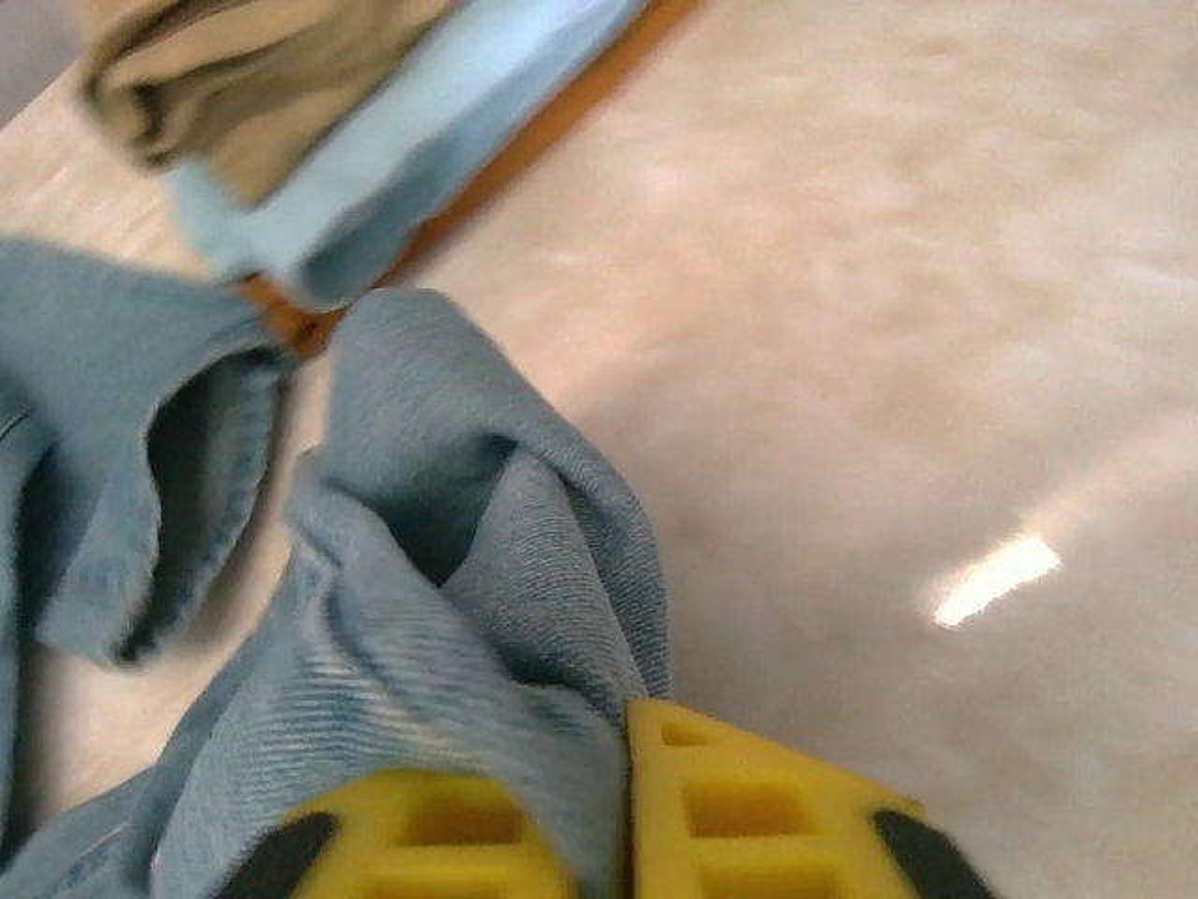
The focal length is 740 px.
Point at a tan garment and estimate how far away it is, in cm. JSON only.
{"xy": [227, 83], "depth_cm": 25.0}
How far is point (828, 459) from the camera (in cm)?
24.6
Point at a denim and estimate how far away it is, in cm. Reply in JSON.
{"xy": [326, 235], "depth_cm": 27.0}
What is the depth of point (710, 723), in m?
0.082
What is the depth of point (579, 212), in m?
0.302
